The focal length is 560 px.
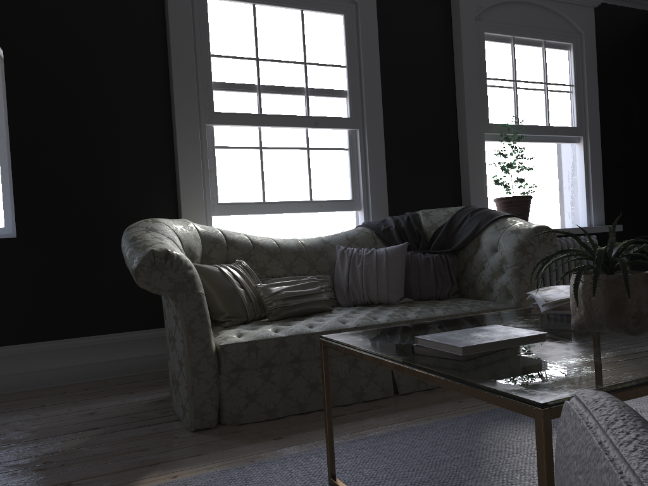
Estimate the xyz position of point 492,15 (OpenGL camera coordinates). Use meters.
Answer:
(1.69, 2.40, -5.64)

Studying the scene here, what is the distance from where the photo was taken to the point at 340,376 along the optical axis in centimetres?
314

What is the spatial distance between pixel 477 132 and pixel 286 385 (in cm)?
354

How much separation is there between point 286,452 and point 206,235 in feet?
5.83

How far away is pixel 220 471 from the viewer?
230 cm

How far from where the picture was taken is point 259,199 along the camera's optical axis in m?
4.67

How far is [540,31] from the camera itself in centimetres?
588

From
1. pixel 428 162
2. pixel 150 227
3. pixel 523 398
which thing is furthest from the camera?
pixel 428 162

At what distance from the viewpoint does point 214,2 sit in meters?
4.47

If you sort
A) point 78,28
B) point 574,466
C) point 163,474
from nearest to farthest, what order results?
point 574,466 → point 163,474 → point 78,28

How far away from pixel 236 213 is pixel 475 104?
8.64 feet

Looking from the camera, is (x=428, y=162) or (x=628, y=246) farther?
(x=428, y=162)

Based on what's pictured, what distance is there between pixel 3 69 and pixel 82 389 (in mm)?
2447

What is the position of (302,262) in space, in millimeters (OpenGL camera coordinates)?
(-155, -59, -4114)

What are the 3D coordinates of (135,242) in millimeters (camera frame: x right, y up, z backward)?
(-996, 64, -2957)

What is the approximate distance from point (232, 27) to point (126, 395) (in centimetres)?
294

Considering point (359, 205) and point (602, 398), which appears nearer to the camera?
point (602, 398)

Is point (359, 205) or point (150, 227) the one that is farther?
point (359, 205)

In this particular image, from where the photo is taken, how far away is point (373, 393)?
3.19 m

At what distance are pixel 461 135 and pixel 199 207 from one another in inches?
107

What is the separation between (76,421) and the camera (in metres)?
3.13

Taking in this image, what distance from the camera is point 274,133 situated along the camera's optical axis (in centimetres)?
473

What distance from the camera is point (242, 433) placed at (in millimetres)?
2771
